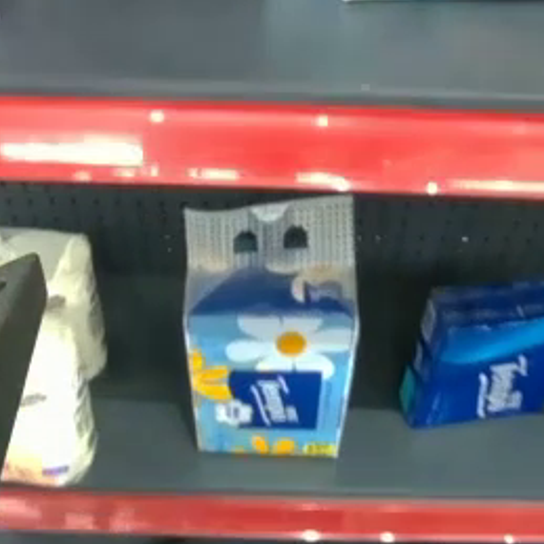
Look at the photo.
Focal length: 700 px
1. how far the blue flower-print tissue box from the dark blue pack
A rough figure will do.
Around 202 mm
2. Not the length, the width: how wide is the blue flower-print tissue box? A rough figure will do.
Around 132 mm
